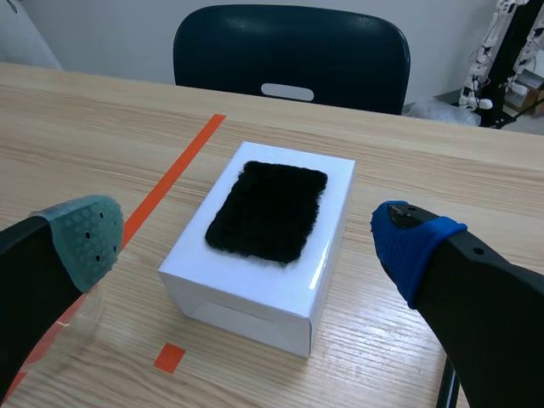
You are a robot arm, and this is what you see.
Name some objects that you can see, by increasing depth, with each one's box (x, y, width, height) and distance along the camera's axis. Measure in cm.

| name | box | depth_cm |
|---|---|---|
| white box | [159, 142, 195, 215] | 21.4 |
| black fur patch | [206, 162, 121, 102] | 25.8 |
| dark blue chair | [173, 5, 237, 110] | 57.2 |
| cardboard box | [505, 70, 39, 42] | 143.9 |
| clear plastic bag | [404, 98, 77, 29] | 155.5 |

